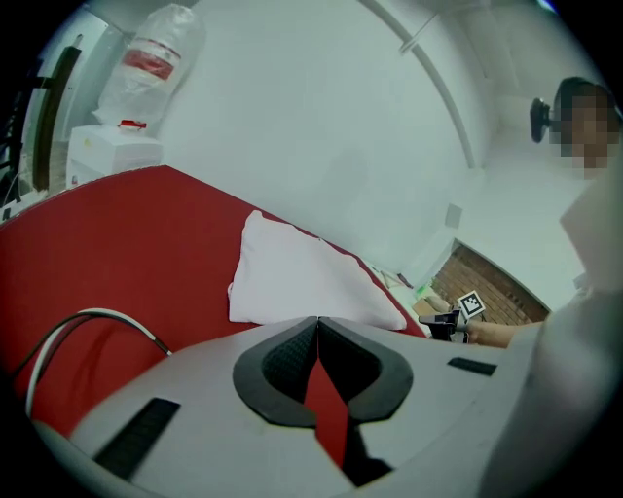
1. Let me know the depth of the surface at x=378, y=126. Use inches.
Approx. 24.1 inches
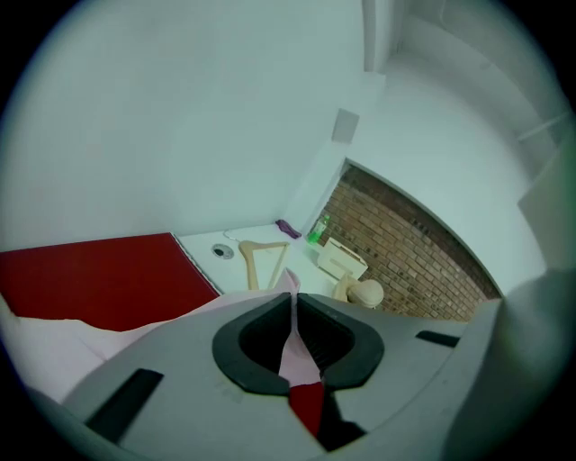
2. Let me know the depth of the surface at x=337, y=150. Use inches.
Approx. 33.9 inches
